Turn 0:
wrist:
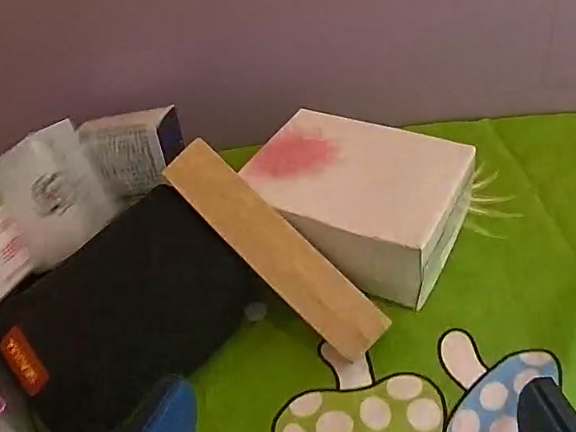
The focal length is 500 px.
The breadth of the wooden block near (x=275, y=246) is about twenty-two millimetres.
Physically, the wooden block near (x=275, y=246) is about ninety-six millimetres in length.
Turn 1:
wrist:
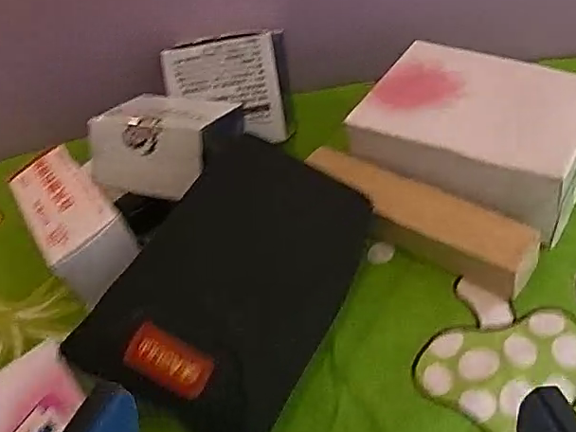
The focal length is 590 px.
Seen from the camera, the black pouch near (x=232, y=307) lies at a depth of one hundred sixty-five millimetres.
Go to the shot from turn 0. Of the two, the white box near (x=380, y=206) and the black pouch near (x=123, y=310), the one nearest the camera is the black pouch.
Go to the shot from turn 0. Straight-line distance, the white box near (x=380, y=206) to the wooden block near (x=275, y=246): forty-one millimetres.
